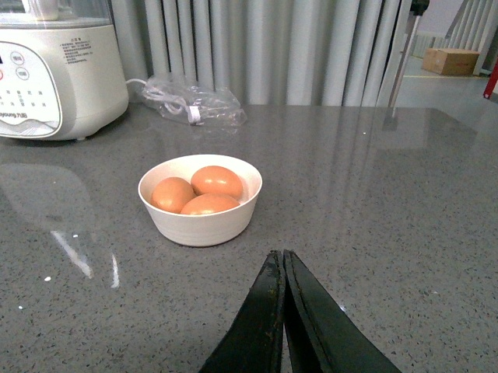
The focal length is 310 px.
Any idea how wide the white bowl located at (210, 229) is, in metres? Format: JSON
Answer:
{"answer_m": 0.107}
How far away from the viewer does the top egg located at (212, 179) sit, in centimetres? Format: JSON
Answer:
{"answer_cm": 32.9}
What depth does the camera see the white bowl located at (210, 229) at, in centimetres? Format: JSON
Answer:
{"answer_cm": 27.0}
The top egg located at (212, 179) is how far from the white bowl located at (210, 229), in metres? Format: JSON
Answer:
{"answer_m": 0.075}
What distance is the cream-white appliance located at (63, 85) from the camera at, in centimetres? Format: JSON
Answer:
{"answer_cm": 43.6}
